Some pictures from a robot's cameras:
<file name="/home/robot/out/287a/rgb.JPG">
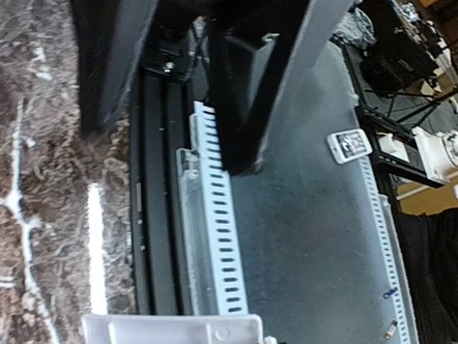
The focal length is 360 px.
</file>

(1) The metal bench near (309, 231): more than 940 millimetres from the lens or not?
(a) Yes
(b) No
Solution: (b)
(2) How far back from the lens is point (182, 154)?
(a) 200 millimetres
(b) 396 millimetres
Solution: (b)
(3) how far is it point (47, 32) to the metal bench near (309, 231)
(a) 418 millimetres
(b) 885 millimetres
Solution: (a)
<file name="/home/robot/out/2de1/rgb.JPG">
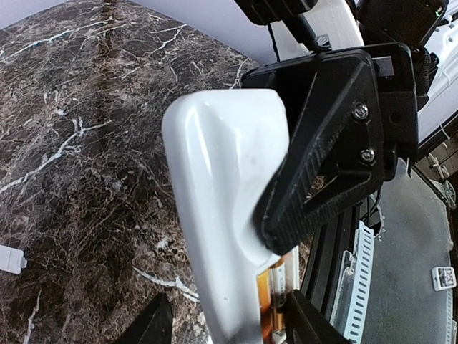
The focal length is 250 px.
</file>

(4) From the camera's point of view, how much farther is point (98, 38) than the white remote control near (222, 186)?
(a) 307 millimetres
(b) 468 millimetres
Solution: (a)
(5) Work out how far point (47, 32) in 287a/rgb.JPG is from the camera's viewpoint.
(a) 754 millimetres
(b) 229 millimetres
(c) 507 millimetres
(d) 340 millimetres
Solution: (d)
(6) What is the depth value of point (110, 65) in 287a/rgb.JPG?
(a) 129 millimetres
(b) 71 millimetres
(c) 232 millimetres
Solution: (b)
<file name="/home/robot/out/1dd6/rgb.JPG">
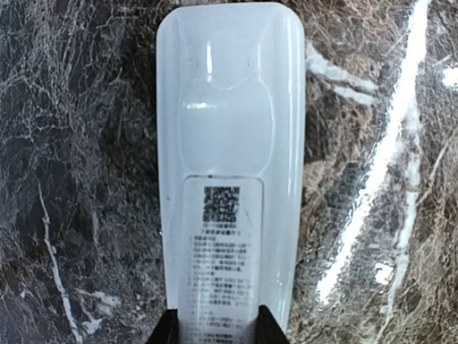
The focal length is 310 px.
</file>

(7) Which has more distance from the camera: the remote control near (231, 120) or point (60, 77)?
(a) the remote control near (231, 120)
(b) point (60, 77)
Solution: (b)
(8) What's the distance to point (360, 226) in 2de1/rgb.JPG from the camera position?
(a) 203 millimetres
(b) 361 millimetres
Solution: (b)
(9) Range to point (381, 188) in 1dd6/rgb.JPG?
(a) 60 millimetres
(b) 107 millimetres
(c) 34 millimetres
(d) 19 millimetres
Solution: (b)
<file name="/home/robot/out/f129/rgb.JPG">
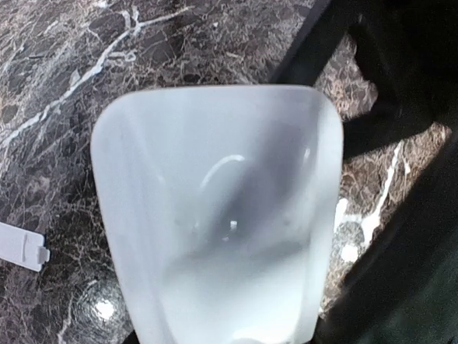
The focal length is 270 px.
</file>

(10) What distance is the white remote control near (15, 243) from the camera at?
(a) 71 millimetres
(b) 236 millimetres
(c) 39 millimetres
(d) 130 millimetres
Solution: (d)
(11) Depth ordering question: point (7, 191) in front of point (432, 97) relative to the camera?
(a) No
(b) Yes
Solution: (a)
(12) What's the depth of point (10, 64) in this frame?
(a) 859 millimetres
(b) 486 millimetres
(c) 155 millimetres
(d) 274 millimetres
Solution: (c)
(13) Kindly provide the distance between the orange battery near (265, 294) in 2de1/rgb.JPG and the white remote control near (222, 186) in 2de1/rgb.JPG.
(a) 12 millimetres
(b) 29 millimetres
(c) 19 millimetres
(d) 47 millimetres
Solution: (d)
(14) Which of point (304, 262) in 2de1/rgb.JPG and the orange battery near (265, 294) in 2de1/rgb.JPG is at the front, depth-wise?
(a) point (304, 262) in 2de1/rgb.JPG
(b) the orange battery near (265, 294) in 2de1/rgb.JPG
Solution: (b)
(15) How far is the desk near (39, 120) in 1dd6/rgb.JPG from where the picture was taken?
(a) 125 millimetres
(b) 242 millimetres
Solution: (a)
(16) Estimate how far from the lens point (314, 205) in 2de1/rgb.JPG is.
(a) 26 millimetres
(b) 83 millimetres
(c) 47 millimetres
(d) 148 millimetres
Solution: (b)
